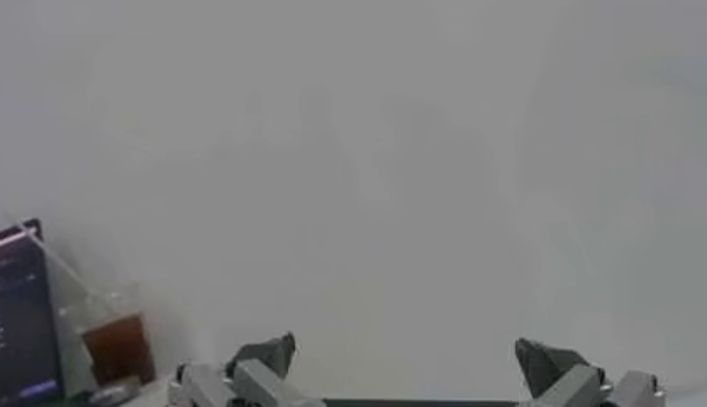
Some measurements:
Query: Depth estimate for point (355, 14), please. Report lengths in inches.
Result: Point (355, 14) sits 26.3 in from the camera.
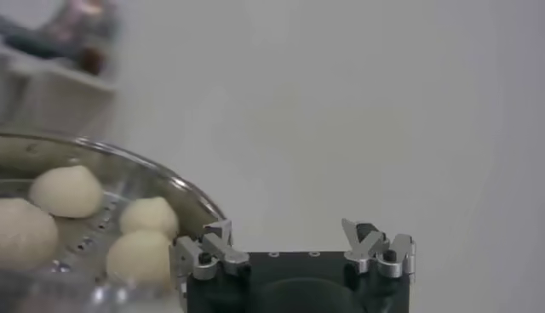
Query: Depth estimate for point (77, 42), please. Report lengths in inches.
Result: Point (77, 42) sits 40.5 in from the camera.
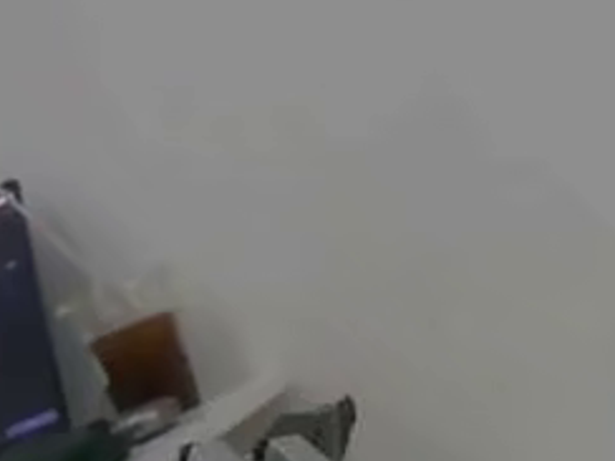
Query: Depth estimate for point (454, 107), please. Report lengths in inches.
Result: Point (454, 107) sits 25.9 in from the camera.
